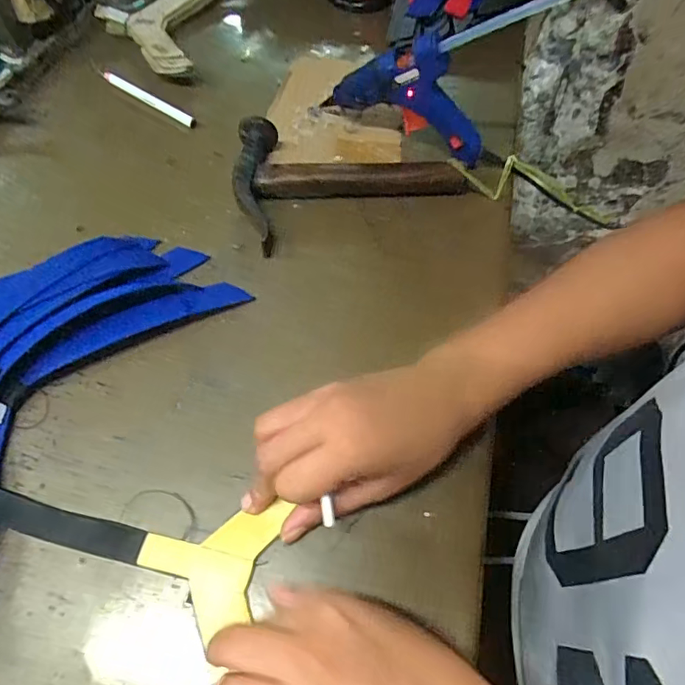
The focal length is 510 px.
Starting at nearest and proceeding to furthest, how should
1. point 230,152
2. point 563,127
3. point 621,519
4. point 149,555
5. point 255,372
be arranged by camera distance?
1. point 621,519
2. point 149,555
3. point 255,372
4. point 230,152
5. point 563,127

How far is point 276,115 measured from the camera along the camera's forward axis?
0.480 meters

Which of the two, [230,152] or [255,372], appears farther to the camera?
[230,152]

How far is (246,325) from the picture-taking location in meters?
0.354

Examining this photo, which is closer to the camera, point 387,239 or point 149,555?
point 149,555

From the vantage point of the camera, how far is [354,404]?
25.9cm

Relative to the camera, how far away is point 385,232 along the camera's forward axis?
1.318ft

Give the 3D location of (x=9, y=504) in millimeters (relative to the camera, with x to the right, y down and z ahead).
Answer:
(-180, 88, 274)

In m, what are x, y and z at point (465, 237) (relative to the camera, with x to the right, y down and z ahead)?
(0.100, -0.085, 0.412)

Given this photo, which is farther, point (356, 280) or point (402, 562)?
point (356, 280)

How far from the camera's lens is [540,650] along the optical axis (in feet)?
1.059

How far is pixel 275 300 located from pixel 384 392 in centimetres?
13.4

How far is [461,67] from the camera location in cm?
48.7

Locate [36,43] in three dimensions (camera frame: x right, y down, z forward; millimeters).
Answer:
(-290, -284, 480)

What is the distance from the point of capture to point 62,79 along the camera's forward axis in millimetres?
477

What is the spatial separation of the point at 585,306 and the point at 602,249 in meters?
0.051

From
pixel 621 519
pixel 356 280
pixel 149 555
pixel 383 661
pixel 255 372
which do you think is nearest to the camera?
pixel 383 661

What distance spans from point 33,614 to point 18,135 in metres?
0.399

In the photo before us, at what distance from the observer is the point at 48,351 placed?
327mm

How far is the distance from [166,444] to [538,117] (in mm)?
481

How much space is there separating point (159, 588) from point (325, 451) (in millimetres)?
120

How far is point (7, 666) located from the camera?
25.3 centimetres

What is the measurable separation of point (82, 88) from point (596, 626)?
22.90 inches
